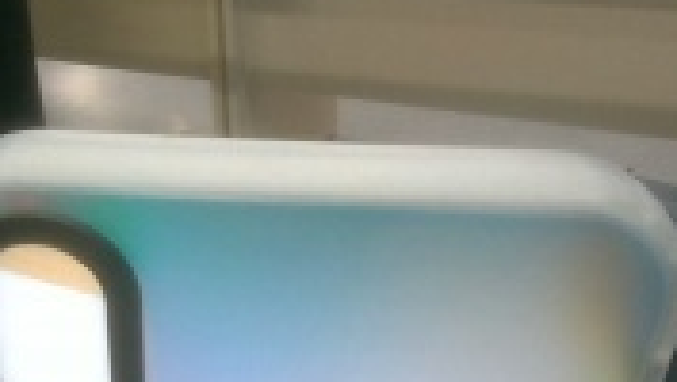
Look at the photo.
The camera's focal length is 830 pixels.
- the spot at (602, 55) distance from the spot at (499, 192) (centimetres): 158
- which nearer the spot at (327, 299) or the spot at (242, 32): spot at (327, 299)
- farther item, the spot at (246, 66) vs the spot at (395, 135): spot at (395, 135)
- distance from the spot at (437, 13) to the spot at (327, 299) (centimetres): 160
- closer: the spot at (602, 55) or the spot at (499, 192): spot at (499, 192)
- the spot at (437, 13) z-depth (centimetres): 163
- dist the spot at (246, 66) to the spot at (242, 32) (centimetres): 8
